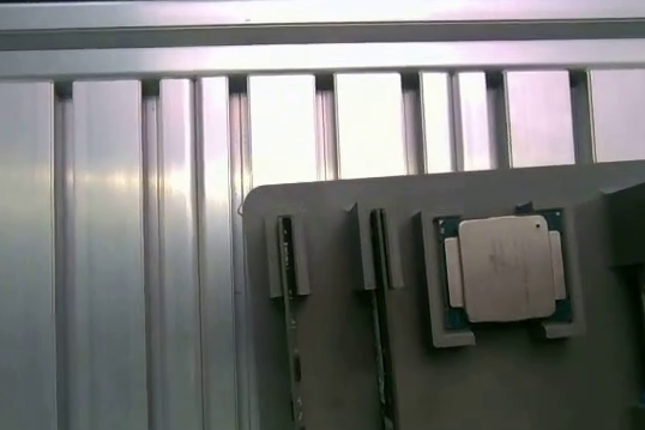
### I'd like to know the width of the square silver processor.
roughly 0.043 m

